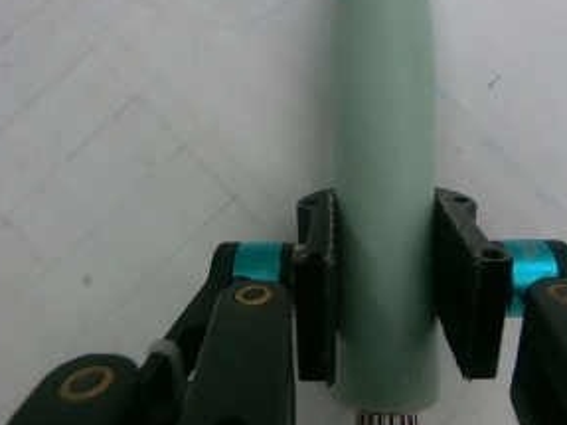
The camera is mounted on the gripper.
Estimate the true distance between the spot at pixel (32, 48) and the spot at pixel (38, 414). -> 4.3 in
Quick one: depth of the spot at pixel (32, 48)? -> 5.0 in
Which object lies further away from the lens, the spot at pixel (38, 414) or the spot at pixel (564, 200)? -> the spot at pixel (564, 200)
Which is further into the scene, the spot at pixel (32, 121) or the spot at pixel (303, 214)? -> the spot at pixel (32, 121)
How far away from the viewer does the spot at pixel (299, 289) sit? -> 2.9 in
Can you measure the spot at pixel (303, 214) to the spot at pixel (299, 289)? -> 0.8 in
